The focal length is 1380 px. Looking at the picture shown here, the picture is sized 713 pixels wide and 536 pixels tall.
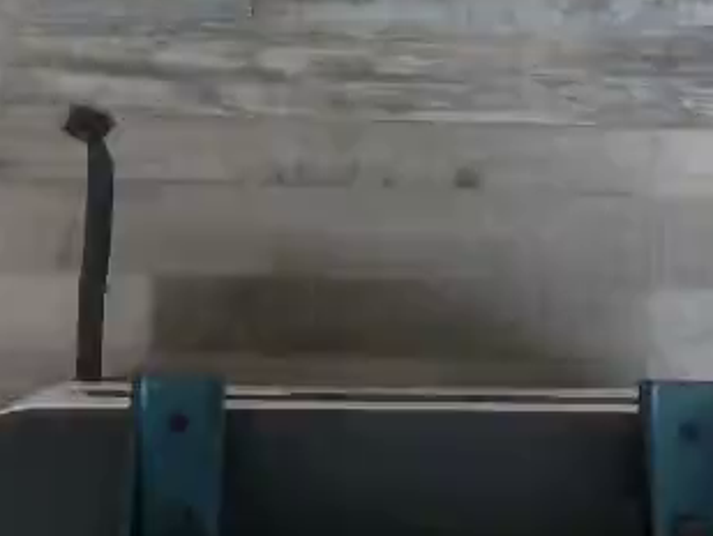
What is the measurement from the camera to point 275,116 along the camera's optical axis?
3.217ft

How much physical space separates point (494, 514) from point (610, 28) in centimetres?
44.1

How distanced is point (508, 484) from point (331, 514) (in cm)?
8.4

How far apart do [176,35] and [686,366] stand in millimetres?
429

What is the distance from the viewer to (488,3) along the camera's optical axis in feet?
3.207

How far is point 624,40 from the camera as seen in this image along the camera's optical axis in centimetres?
97.8

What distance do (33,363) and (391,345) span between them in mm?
255

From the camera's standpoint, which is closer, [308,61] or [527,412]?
[527,412]

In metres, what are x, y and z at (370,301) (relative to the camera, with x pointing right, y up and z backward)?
(0.010, -0.024, -0.986)

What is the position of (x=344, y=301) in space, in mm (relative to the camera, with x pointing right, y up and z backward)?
(-8, -24, -986)

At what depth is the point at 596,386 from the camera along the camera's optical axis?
38.93 inches

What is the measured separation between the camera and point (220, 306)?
98.7 centimetres

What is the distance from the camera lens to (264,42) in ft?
3.210

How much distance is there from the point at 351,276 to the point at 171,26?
219mm

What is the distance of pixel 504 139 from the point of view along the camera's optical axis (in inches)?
38.61

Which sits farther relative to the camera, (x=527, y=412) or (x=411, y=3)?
(x=411, y=3)

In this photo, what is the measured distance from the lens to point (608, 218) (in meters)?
0.983

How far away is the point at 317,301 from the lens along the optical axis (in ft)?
3.237

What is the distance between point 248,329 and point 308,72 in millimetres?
187

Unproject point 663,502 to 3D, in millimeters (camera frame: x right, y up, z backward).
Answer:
(136, -104, -629)

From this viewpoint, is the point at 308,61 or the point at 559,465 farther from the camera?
the point at 308,61
